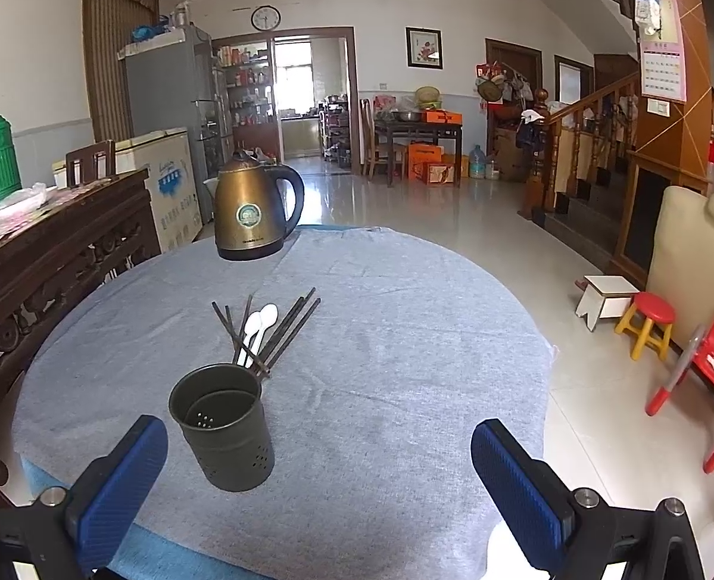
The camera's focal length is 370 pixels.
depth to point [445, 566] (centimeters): 23
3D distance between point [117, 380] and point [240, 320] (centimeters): 21
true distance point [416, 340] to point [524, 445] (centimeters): 21
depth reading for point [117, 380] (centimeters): 41
